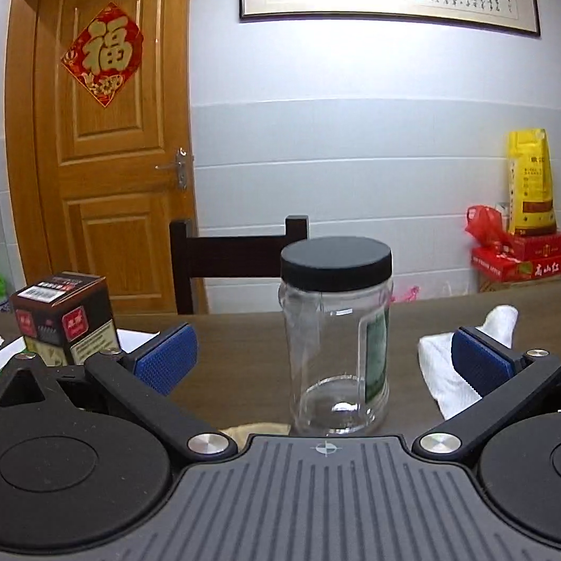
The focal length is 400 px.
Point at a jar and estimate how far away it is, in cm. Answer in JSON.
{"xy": [336, 289], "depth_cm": 28.1}
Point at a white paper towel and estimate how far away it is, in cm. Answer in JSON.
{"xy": [450, 389], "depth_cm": 36.1}
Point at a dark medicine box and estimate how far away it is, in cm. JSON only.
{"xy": [65, 320], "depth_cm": 24.4}
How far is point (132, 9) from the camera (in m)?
1.437
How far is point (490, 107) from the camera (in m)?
1.846
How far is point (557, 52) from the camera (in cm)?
180.9
